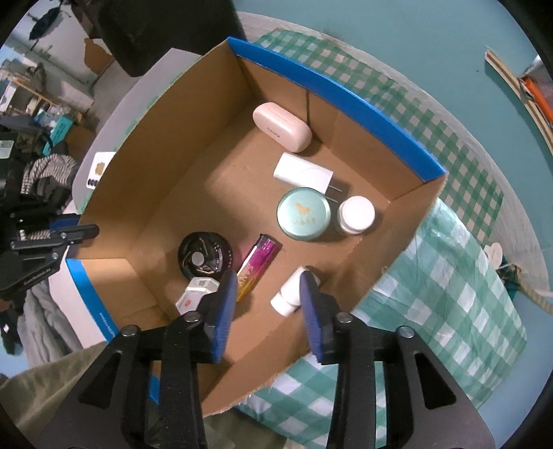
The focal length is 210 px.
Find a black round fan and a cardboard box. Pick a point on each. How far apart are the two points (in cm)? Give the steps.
Black round fan: pixel (204, 255), depth: about 21.6 cm
Cardboard box: pixel (331, 86), depth: about 12.6 cm
Offset across the image: about 17.4 cm
Depth offset = 21.6 - 12.6 = 9.0 cm
Distance = sqrt(offset across the image^2 + depth offset^2) = sqrt(17.4^2 + 9.0^2) = 19.6 cm
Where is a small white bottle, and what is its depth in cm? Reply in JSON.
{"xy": [290, 294], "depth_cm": 19.9}
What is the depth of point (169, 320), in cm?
24.4
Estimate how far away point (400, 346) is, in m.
0.056
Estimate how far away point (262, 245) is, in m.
0.223
